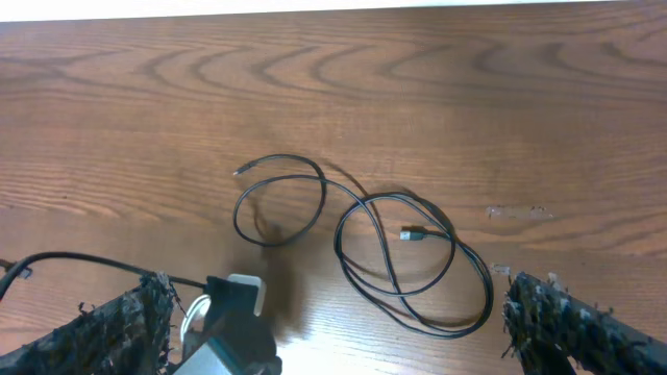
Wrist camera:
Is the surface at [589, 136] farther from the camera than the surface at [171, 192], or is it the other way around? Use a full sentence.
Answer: Comparing the surface at [589, 136] with the surface at [171, 192], the object at greater depth is the surface at [171, 192].
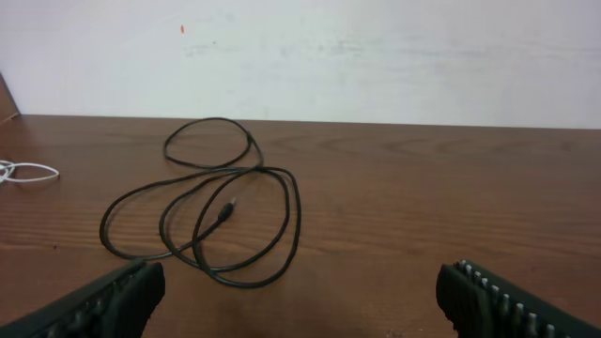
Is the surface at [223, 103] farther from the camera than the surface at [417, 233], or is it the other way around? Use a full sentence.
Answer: Comparing the surface at [223, 103] with the surface at [417, 233], the object at greater depth is the surface at [223, 103].
